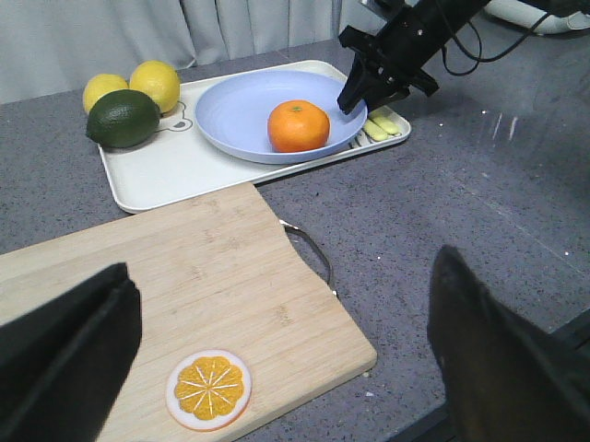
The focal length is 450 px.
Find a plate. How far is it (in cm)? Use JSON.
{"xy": [232, 112], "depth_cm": 64.3}
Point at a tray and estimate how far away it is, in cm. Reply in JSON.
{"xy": [177, 166], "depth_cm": 54.2}
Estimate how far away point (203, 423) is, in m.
0.30
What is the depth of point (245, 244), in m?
0.43
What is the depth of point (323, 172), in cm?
53.6
